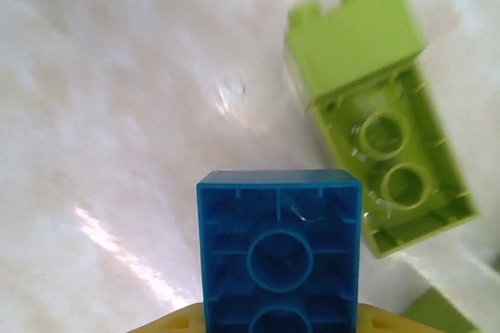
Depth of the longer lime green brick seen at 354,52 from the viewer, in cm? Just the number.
10

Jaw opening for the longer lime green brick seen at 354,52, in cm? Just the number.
3

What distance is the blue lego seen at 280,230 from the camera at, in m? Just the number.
0.07

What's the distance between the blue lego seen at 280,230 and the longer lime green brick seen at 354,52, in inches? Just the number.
2

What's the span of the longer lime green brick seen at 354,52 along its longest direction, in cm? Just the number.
7

